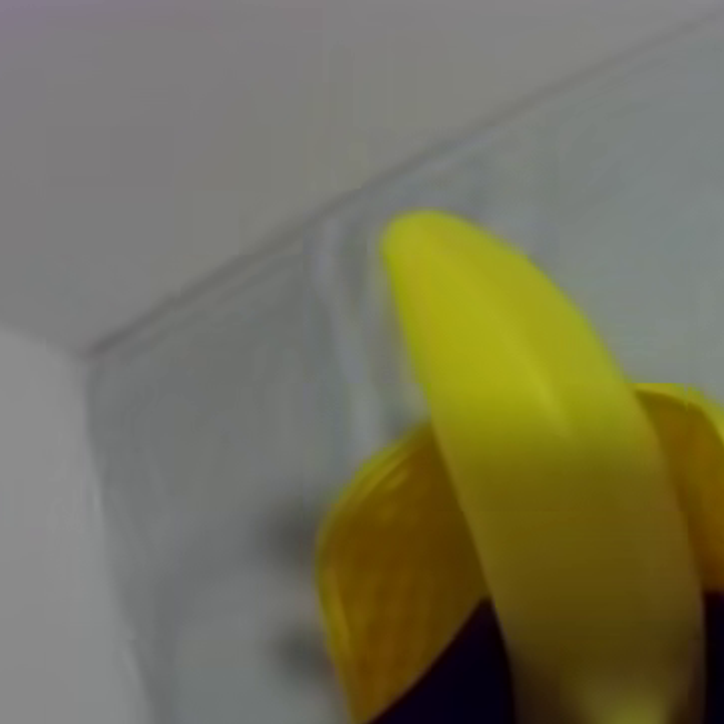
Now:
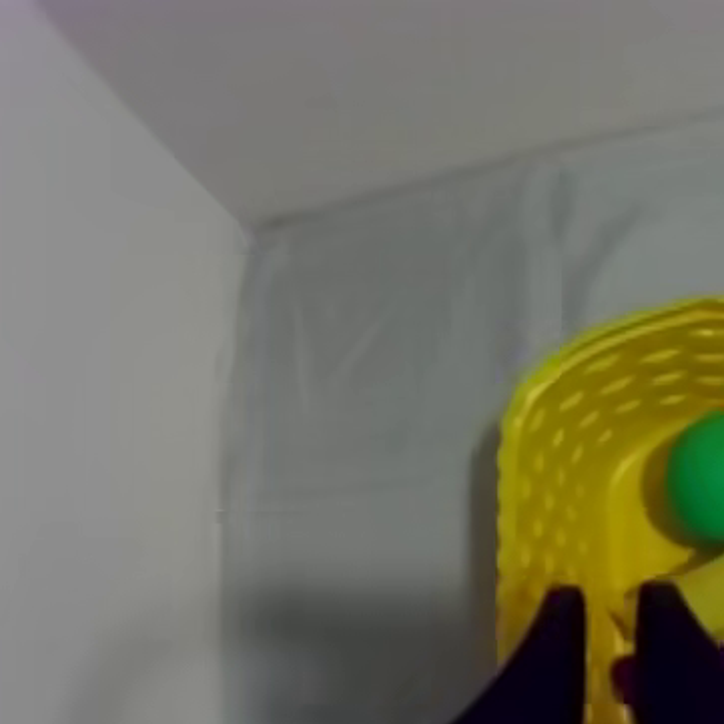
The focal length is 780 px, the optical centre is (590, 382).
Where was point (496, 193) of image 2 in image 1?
[285, 269]
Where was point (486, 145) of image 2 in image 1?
[261, 222]
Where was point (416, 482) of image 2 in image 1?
[285, 597]
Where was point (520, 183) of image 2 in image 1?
[306, 251]
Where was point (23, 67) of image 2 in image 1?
out of view
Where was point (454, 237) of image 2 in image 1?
[255, 329]
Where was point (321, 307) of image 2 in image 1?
[155, 433]
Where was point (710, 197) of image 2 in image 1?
[499, 220]
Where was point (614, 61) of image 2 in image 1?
[357, 105]
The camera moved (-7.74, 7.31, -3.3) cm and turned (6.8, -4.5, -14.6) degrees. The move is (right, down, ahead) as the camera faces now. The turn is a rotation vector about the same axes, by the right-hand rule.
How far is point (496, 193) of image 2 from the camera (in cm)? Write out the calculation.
In image 1: (285, 269)
Lens distortion: too large to triangulate
Depth: about 53.2 cm
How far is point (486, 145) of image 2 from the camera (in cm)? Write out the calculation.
In image 1: (261, 222)
Lens distortion: too large to triangulate
Depth: about 52.7 cm
